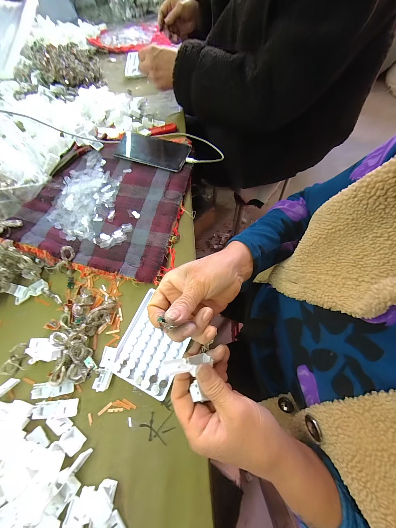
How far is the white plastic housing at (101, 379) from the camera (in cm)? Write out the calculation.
Edge pixels: (106, 369), (98, 392)
True size across the view: about 3.4 cm
Size in pixels = sqrt((106 - 98)^2 + (392 - 369)^2) = 24 px
Focal length: about 200 px
Depth = focal length * true size / size in pixels = 200 * 3.4 / 24 = 28.3 cm
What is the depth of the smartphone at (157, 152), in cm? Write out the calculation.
Edge pixels: (117, 145), (185, 162)
True size across the view: about 15.3 cm
Size in pixels = sqrt((185 - 117)^2 + (162 - 145)^2) = 70 px
Depth = focal length * true size / size in pixels = 200 * 15.3 / 70 = 43.7 cm
